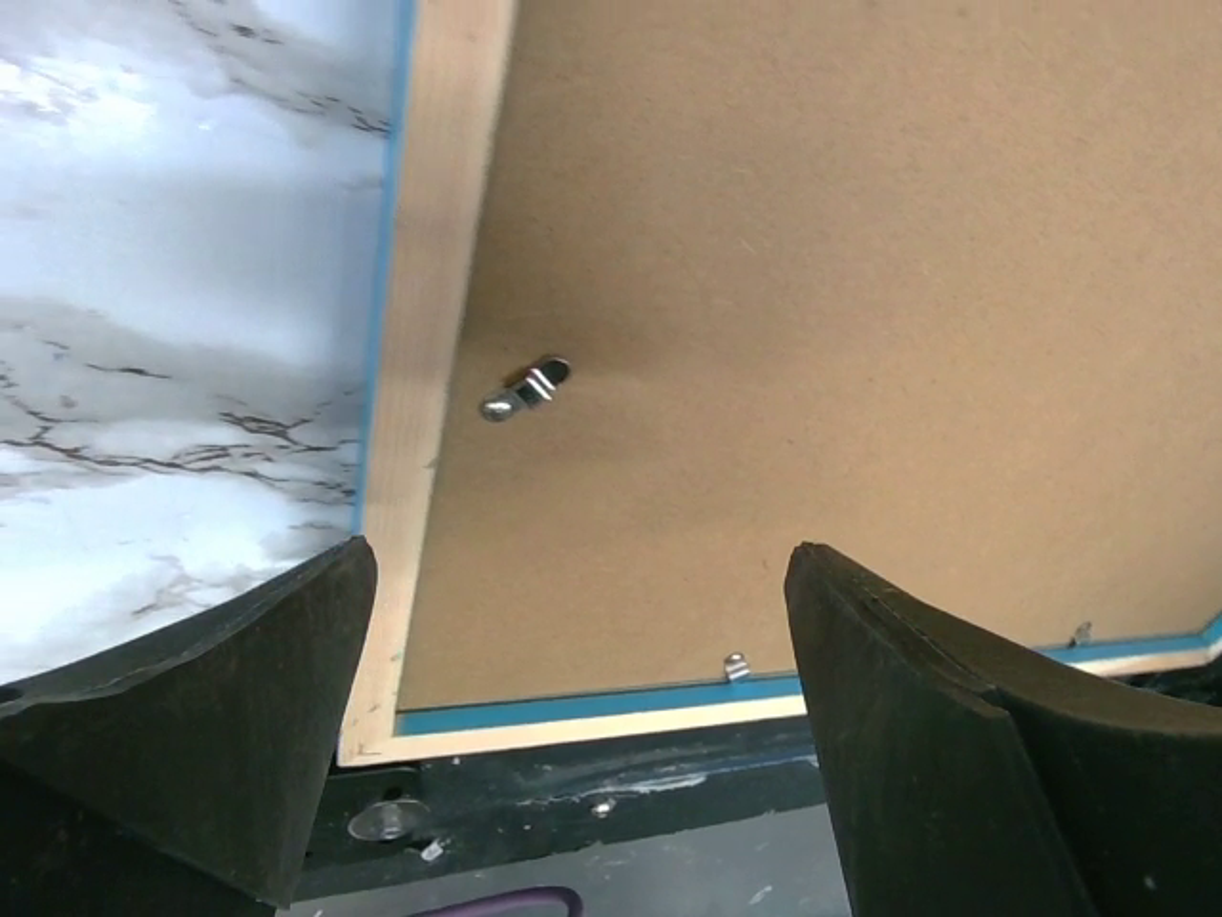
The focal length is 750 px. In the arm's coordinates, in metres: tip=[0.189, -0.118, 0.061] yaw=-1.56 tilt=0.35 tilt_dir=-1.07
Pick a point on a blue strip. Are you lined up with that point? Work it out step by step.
Blue strip: pixel (405, 33)
Spot straight below the gripper: (536, 436)
Gap right in the image ~ -0.015 m
Gap up in the image ~ 0.085 m
Image right, in the arm's axes = (cos(yaw), sin(yaw)) = (cos(-1.56), sin(-1.56)) = (0.011, -1.000)
Image up, in the arm's axes = (-sin(yaw), cos(yaw)) = (1.000, 0.011)
Move = gap right * image right + gap up * image up = -0.015 * (0.011, -1.000) + 0.085 * (1.000, 0.011) = (0.085, 0.016) m
Goal = tip + move = (0.189, -0.118) + (0.085, 0.016) = (0.274, -0.102) m
Length of the move = sqrt(0.085**2 + 0.016**2) = 0.086 m
Lined up (within 0.02 m)? 0.086 >= 0.02, so no
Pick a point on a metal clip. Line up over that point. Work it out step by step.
Metal clip: pixel (527, 390)
Spot straight below the gripper: (536, 436)
Gap right in the image ~ -0.002 m
Gap up in the image ~ 0.015 m
Image right, in the arm's axes = (cos(yaw), sin(yaw)) = (cos(-1.56), sin(-1.56)) = (0.011, -1.000)
Image up, in the arm's axes = (-sin(yaw), cos(yaw)) = (1.000, 0.011)
Move = gap right * image right + gap up * image up = -0.002 * (0.011, -1.000) + 0.015 * (1.000, 0.011) = (0.015, 0.002) m
Goal = tip + move = (0.189, -0.118) + (0.015, 0.002) = (0.204, -0.116) m
Length of the move = sqrt(0.015**2 + 0.002**2) = 0.015 m
Lined up before moving (within 0.02 m)? 0.015 < 0.02, so yes
